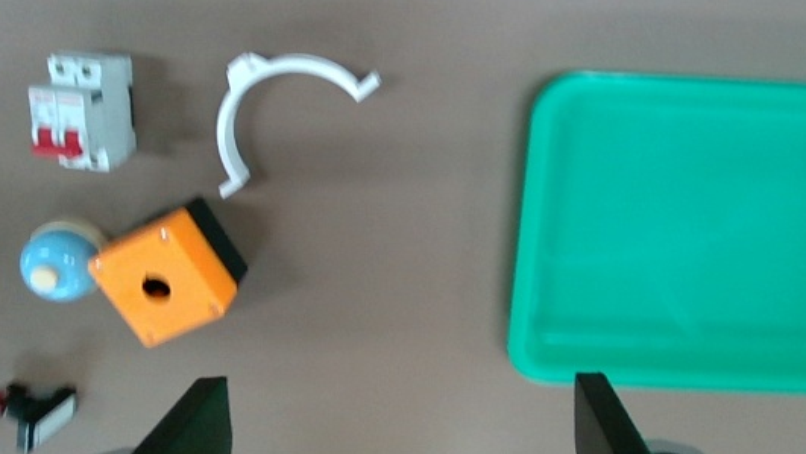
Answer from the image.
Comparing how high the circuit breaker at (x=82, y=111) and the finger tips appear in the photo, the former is higher.
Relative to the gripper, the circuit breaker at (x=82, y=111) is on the left.
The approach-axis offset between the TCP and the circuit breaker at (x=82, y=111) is 23.4cm.
